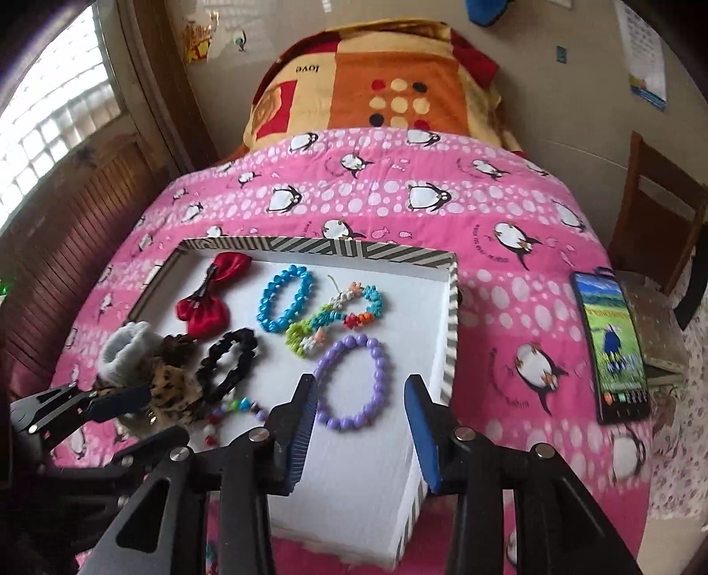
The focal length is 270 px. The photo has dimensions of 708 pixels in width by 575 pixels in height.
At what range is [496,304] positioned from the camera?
0.219 metres

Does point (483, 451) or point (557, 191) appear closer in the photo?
point (483, 451)

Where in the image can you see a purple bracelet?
[354,383]

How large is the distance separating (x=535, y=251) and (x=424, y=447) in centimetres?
24.9

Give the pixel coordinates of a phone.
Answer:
(613, 345)

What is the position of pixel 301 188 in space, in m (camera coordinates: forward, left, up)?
(0.352, 0.078, 0.178)

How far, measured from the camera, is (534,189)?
0.906ft

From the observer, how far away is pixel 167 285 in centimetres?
28.5

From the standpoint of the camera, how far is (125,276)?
13.52 inches

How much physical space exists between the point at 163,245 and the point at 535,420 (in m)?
0.544

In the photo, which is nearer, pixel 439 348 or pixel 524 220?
pixel 439 348

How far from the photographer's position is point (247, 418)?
0.193 m

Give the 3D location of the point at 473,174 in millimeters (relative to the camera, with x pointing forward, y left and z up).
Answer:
(307, -156, 187)

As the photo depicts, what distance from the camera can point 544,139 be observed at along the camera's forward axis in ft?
1.564

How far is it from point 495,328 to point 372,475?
150 millimetres

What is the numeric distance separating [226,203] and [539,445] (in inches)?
18.43

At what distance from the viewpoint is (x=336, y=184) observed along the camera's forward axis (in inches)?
13.50

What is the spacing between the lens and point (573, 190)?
0.546m

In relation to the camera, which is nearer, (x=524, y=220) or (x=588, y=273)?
(x=588, y=273)
